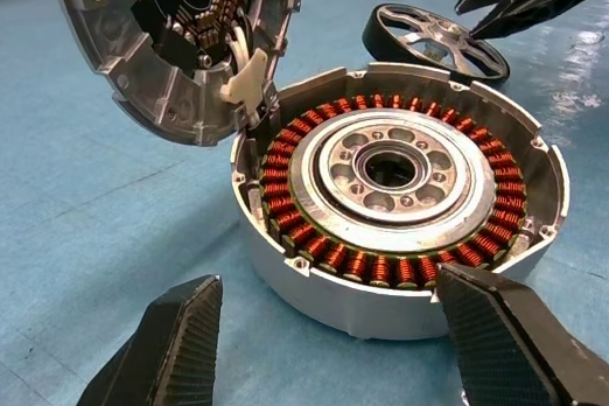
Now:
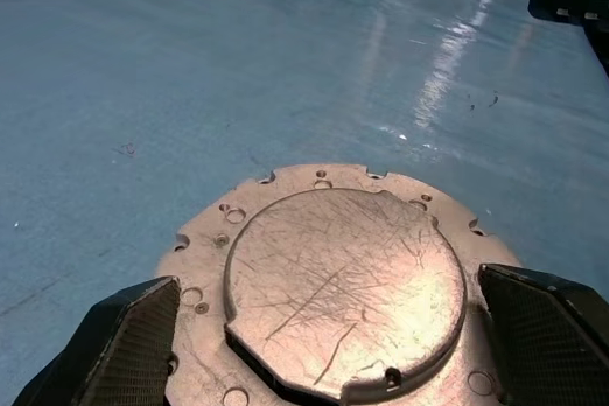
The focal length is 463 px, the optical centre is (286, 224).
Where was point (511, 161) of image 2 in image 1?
out of view
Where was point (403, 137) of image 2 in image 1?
hidden
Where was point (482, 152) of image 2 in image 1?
[576, 79]
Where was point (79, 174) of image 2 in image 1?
hidden
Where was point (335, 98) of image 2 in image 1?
hidden
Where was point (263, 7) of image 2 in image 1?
out of view
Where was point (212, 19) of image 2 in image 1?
out of view
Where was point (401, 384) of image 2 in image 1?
moved
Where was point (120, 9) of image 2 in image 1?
out of view
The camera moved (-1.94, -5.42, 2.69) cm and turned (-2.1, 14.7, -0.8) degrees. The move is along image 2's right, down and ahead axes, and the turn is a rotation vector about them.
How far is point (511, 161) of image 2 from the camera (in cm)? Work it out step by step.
In image 1: out of view, so can't triangulate
Depth by eye ≈ 29.1 cm
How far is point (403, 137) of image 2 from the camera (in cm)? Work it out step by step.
In image 1: hidden, so can't triangulate
Depth by eye ≈ 29.0 cm
